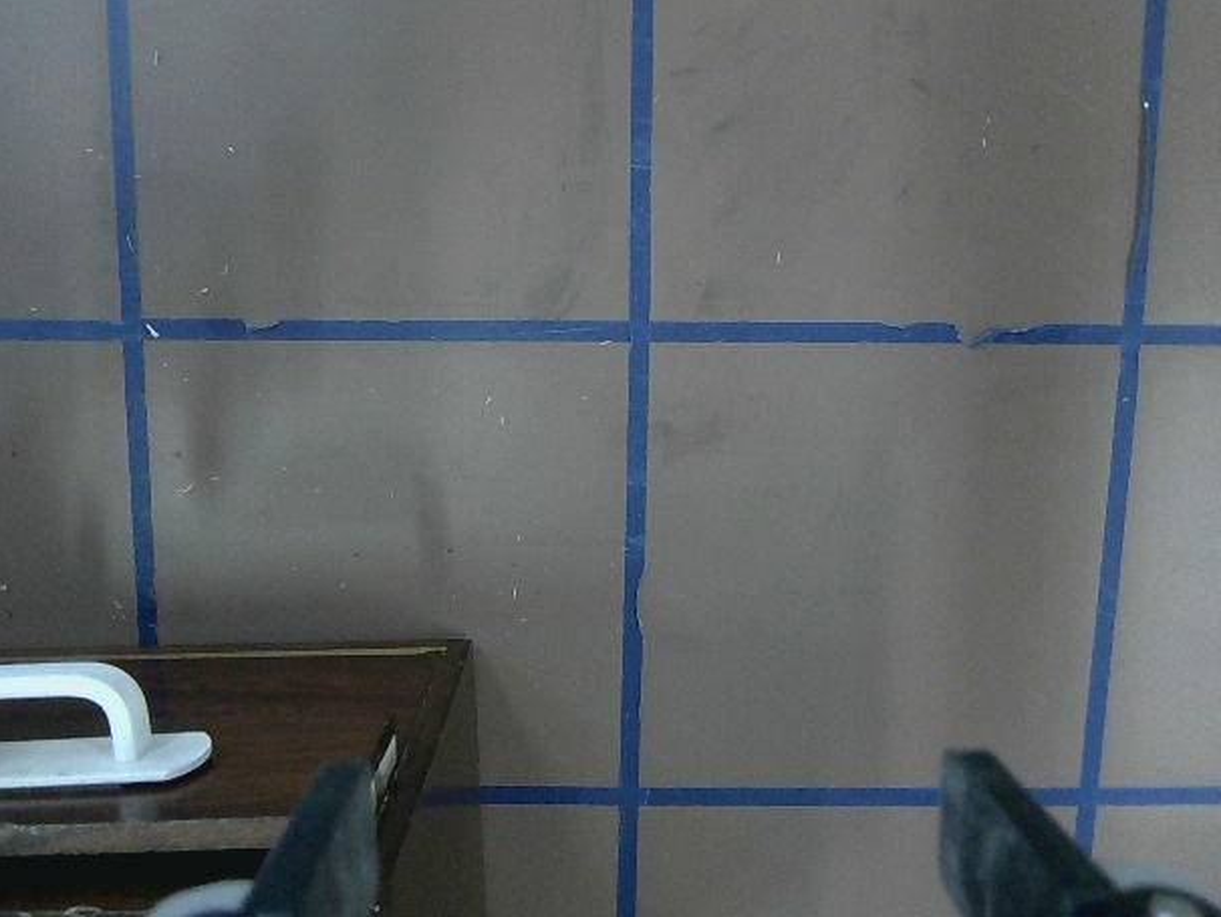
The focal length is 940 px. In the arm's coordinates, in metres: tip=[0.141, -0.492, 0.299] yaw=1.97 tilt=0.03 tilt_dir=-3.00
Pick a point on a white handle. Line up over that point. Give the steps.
White handle: pixel (99, 684)
Spot straight below the gripper: (606, 506)
Error right in the image ≈ -0.189 m
Error up in the image ≈ -0.043 m
Image right, in the arm's axes = (cos(yaw), sin(yaw)) = (cos(1.97), sin(1.97)) = (-0.389, 0.921)
Image up, in the arm's axes = (-sin(yaw), cos(yaw)) = (-0.921, -0.389)
Move = error right * image right + error up * image up = -0.189 * (-0.389, 0.921) + (-0.043) * (-0.921, -0.389) = (0.113, -0.157) m
Target = tip + move = (0.141, -0.492) + (0.113, -0.157) = (0.254, -0.649) m
Distance to move = sqrt(0.113^2 + (-0.157)^2) = 0.193 m
Lined up before moving (within 0.02 m)? 0.193 >= 0.02, so no
